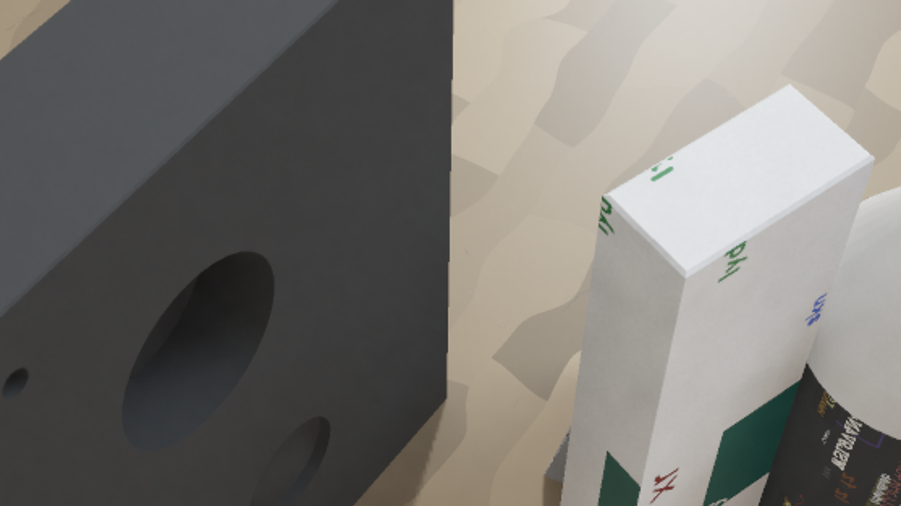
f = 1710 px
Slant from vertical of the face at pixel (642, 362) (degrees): 0
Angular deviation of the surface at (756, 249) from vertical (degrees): 0
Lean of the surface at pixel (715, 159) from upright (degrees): 90
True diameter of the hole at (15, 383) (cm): 0.6
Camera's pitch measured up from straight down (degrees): 37
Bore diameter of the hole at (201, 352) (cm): 4.5
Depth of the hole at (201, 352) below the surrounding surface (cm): 1.9
